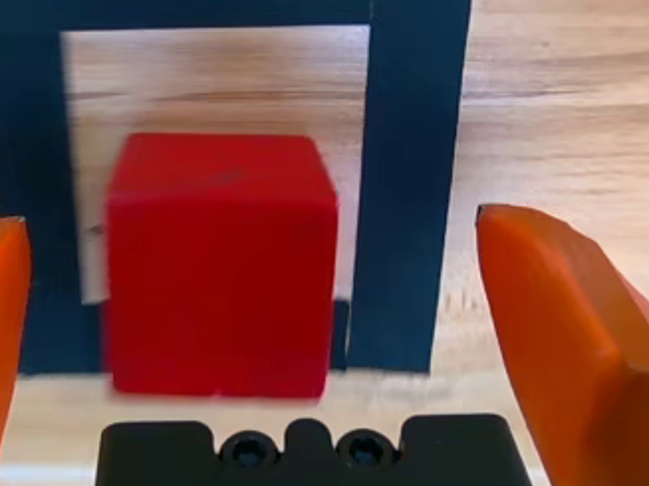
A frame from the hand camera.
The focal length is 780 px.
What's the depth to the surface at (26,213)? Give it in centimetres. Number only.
16.7
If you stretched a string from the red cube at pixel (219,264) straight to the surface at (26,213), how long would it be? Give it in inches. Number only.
2.4
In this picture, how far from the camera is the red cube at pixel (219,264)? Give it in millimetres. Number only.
133
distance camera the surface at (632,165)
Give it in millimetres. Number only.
179
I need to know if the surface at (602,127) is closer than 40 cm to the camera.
yes
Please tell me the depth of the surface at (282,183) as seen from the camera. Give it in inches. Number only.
5.4
